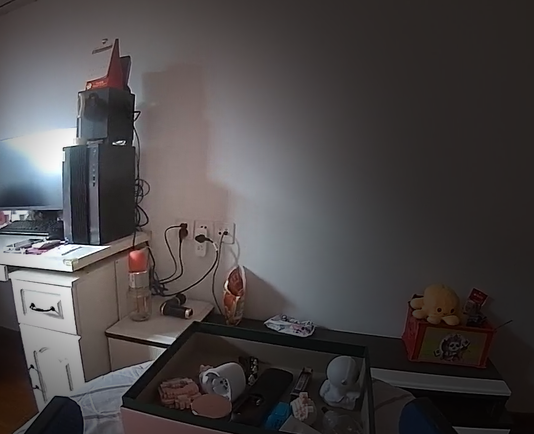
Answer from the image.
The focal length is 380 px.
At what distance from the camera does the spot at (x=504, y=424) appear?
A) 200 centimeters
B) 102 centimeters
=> B) 102 centimeters
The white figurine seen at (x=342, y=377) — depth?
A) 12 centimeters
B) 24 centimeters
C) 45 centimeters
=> C) 45 centimeters
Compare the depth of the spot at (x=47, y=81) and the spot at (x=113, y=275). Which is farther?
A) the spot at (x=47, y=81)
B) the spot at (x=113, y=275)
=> A) the spot at (x=47, y=81)
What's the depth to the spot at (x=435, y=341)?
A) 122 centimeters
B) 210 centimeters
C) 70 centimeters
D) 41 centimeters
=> A) 122 centimeters
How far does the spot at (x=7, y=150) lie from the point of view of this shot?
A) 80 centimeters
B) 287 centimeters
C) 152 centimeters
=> C) 152 centimeters
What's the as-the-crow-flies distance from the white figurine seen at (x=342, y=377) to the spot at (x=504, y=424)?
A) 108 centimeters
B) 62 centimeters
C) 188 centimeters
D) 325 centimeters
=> A) 108 centimeters
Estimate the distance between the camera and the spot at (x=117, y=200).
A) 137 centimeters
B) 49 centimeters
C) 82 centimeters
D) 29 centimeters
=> A) 137 centimeters
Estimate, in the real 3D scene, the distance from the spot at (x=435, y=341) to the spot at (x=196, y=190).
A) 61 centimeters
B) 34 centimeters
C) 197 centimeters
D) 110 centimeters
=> D) 110 centimeters
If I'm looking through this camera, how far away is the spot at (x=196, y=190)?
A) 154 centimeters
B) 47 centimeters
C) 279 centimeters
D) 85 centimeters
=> A) 154 centimeters
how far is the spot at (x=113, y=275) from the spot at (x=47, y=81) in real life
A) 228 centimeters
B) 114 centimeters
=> B) 114 centimeters
